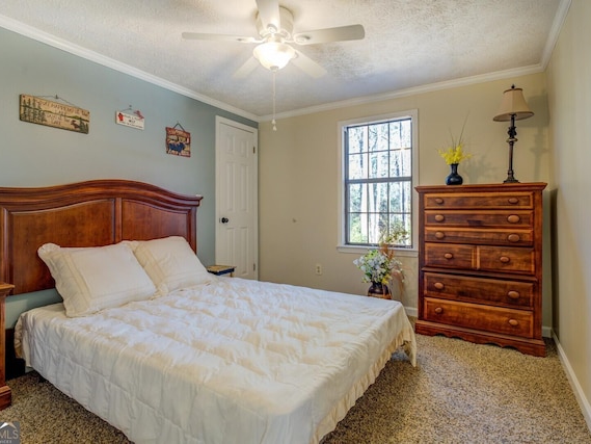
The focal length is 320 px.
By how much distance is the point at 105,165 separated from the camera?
2.75 metres

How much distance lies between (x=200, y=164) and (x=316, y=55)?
1.73 metres

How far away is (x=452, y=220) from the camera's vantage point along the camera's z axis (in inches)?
115

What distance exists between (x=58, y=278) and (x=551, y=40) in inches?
156

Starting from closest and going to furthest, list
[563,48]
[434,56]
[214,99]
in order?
[563,48], [434,56], [214,99]

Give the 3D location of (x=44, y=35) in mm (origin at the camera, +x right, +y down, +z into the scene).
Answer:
(-1857, -1372, 2328)

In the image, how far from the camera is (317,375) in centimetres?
127

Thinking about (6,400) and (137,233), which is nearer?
(6,400)

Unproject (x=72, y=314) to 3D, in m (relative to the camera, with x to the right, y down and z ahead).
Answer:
(-1.37, 0.57, 1.93)

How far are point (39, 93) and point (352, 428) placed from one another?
3.05m

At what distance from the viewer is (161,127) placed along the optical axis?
127 inches

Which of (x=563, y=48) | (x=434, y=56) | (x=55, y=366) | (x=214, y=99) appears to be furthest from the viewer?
(x=214, y=99)

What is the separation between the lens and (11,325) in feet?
7.10

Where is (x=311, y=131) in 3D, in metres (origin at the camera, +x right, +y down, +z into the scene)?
(0.20, -1.17, 4.18)

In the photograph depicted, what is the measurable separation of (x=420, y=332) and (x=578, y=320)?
3.92 feet

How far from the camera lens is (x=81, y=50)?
2543 mm

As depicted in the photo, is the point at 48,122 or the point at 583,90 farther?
the point at 48,122

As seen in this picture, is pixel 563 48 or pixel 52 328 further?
pixel 563 48

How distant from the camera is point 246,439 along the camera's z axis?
105 cm

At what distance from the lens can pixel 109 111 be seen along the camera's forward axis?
278 cm

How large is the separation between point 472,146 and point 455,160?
0.39 meters

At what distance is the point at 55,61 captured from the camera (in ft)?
7.95

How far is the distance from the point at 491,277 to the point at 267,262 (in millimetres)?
2685
